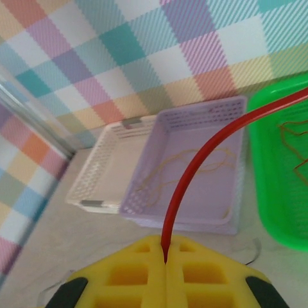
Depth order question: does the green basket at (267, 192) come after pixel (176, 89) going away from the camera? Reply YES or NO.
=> NO.
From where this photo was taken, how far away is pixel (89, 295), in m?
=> Depth: 0.058 meters.
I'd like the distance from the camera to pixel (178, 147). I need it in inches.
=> Roughly 28.3 inches from the viewpoint.
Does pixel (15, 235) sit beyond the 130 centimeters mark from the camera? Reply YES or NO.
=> NO.
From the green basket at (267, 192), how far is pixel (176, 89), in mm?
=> Estimated: 369 millimeters.
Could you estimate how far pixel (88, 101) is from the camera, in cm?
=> That's 79.0 centimeters.
